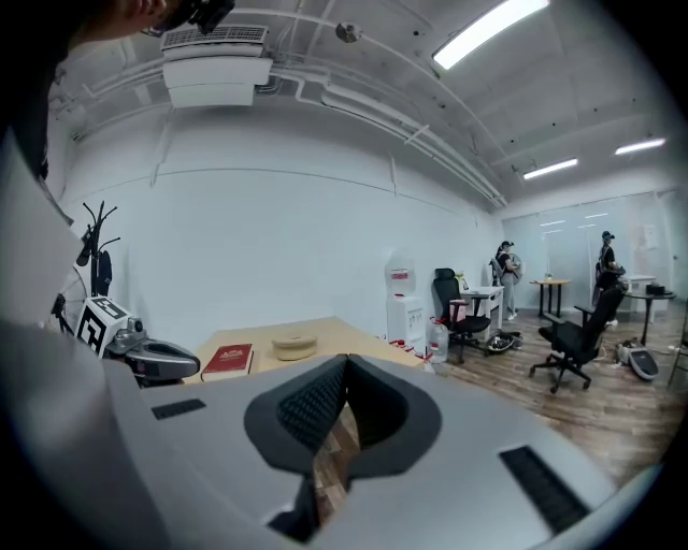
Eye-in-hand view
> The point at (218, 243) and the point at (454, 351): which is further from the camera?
Of the point at (218, 243) and the point at (454, 351), the more remote from the camera is the point at (454, 351).
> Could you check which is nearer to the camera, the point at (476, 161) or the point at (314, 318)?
Of the point at (476, 161) and the point at (314, 318), the shallower in depth is the point at (314, 318).
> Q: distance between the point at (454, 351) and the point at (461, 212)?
Between the point at (454, 351) and the point at (461, 212), the distance is 2.59 meters.
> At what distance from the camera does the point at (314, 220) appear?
Measured from the camera, the point at (314, 220) is 1.45 meters away.
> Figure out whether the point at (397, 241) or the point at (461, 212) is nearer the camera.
Of the point at (461, 212) and the point at (397, 241), the camera is closer to the point at (397, 241).
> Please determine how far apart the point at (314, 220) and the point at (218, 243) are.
The direct distance between the point at (314, 220) and the point at (218, 243) works out to 0.85 meters.
